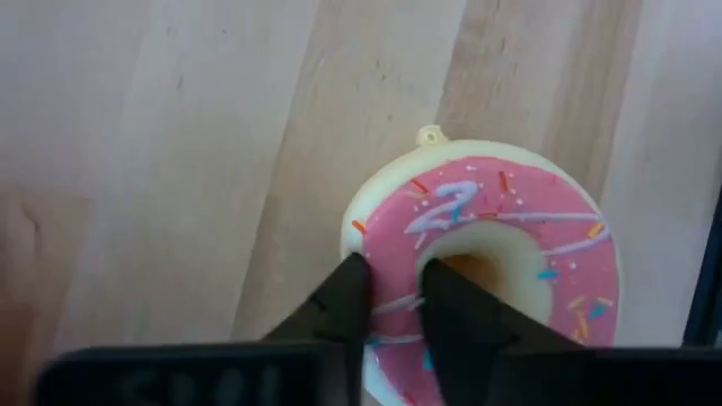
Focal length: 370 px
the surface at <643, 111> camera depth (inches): 6.6
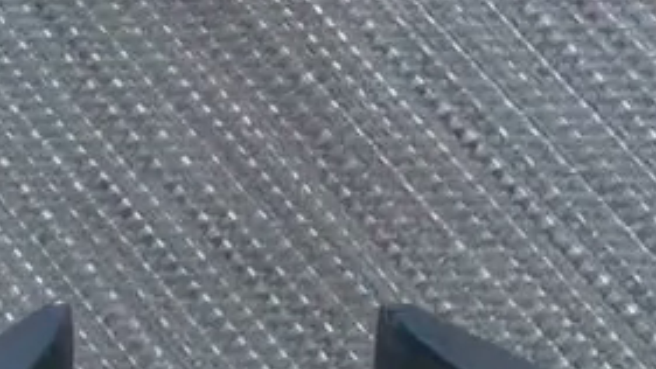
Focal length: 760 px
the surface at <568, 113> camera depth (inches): 8.9
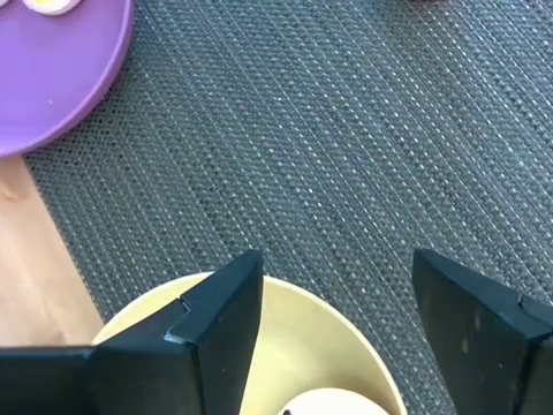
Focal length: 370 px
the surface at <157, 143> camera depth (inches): 10.3
